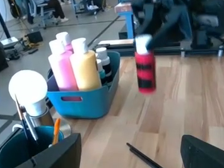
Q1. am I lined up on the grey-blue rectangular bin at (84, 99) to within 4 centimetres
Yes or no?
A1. no

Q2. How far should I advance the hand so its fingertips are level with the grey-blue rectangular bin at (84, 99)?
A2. approximately 29.8 centimetres

